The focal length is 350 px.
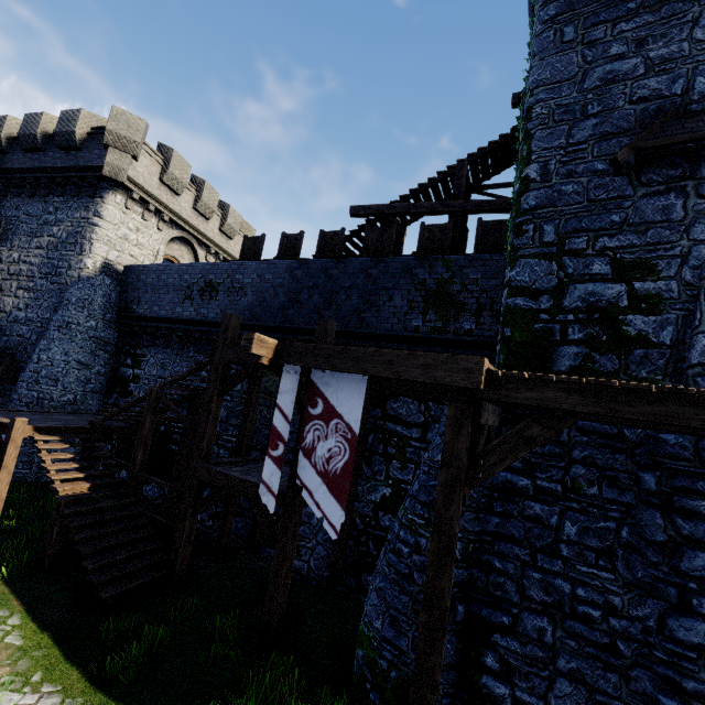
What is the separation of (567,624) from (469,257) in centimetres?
851

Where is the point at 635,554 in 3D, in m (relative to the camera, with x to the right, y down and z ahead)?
(4.30, 3.07, 5.36)

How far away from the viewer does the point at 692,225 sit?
20.7ft

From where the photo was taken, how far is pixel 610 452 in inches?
234

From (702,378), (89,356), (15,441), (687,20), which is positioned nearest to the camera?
(702,378)

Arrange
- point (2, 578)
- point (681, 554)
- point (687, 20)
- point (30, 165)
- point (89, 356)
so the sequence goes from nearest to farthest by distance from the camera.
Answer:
point (681, 554), point (687, 20), point (2, 578), point (89, 356), point (30, 165)

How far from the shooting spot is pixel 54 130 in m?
16.7

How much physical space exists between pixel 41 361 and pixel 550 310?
1872 cm

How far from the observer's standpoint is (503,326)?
25.1ft

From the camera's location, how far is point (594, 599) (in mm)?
5316

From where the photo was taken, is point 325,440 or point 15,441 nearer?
point 325,440

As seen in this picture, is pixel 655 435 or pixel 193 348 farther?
pixel 193 348

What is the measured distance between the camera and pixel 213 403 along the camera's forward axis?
923cm

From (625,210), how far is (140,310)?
17.8m

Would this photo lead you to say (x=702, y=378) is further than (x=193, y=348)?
No

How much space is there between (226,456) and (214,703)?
318 inches

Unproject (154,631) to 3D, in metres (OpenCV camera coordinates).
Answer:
(-3.78, 5.33, 6.73)

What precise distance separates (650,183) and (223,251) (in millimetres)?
22755

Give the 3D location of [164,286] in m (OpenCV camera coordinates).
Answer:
(-8.47, -2.95, 15.89)

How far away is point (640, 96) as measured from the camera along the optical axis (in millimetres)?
7141

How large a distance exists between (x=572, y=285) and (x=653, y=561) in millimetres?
4787

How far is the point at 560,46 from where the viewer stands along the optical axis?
8.18 m

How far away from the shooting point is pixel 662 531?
5.29 metres
